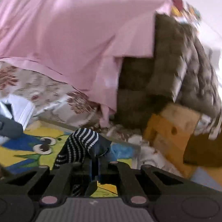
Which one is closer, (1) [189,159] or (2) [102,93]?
(1) [189,159]

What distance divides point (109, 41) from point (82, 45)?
17.9cm

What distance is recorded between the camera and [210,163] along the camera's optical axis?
28.2 centimetres

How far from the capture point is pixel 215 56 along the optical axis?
114.6 cm

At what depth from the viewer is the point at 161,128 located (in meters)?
0.54

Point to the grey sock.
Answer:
[17,110]

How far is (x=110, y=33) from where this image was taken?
0.92 metres

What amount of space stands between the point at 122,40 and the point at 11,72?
54.7cm

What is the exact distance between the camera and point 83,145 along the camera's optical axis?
123mm

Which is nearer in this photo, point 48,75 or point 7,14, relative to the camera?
point 48,75

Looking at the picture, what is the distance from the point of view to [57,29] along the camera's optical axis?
2.743 feet

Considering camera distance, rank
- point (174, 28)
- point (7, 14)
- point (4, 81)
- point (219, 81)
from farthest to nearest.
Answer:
1. point (219, 81)
2. point (7, 14)
3. point (174, 28)
4. point (4, 81)

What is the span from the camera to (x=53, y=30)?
0.83m

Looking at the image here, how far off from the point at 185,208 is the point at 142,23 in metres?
0.81

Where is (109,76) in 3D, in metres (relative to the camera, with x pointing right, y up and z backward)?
(-0.004, 0.154, -0.673)

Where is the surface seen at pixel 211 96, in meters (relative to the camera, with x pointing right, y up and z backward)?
(0.489, 0.076, -0.616)

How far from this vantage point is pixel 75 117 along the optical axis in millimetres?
541

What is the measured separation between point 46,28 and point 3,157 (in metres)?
0.84
